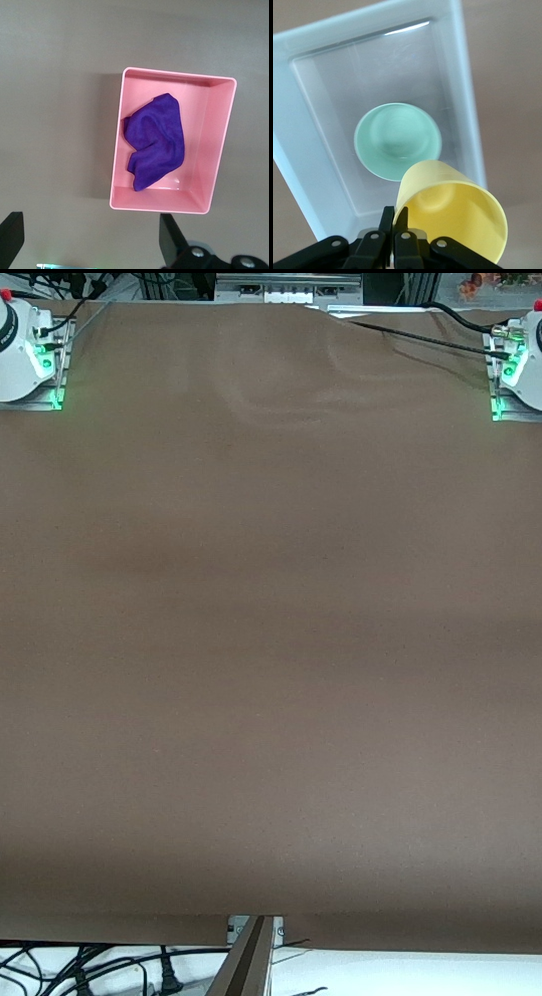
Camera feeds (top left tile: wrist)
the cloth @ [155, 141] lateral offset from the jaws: Right by 12.7 centimeters
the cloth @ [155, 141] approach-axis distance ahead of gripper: 40.2 centimeters
